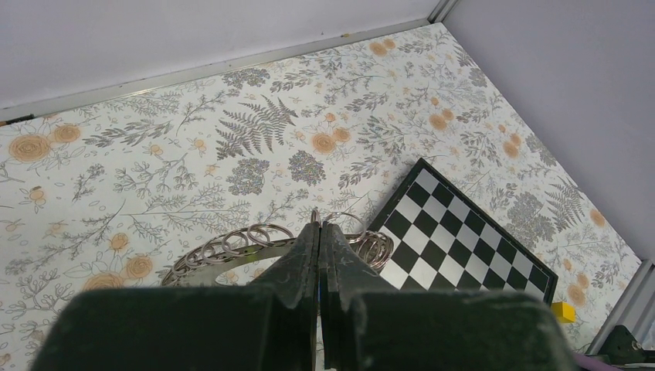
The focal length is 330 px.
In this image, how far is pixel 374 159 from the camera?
1.876ft

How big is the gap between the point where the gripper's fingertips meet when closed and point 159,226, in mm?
339

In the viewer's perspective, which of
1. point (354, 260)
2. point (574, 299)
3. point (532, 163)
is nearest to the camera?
point (354, 260)

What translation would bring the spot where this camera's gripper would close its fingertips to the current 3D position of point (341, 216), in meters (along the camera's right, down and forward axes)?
(0.020, 0.023, 0.354)

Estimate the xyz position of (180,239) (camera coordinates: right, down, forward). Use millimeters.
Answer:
(-187, 64, 415)

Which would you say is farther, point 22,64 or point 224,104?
point 224,104

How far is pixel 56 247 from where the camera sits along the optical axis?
36.9cm

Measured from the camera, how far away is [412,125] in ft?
2.099

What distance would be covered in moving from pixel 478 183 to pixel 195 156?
50.3cm

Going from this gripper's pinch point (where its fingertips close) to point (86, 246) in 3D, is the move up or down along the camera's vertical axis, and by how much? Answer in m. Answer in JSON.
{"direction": "down", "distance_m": 0.048}

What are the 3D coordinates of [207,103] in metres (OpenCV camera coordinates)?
(-0.188, -0.133, 0.512)

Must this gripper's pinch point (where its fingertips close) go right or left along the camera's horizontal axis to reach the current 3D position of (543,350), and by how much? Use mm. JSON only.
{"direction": "right", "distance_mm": 22}

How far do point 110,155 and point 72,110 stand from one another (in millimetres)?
83

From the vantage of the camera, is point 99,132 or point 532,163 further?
point 532,163

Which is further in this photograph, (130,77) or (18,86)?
(130,77)

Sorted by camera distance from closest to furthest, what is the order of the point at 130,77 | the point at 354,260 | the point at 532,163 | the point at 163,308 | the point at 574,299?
the point at 163,308 → the point at 354,260 → the point at 130,77 → the point at 574,299 → the point at 532,163

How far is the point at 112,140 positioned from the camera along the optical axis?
0.439m

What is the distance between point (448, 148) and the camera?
2.119 ft

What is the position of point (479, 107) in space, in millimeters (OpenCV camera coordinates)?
(334, -181, 734)

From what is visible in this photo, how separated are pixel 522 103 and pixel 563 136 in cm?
11.6

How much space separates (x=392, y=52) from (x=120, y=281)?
2.123 ft

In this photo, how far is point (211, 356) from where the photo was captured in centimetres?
2.9

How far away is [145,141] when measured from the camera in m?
0.454

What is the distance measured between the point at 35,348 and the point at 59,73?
1.076 feet

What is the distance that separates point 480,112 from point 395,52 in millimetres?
227

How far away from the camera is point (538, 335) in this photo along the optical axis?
3.1cm

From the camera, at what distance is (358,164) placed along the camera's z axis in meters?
0.557
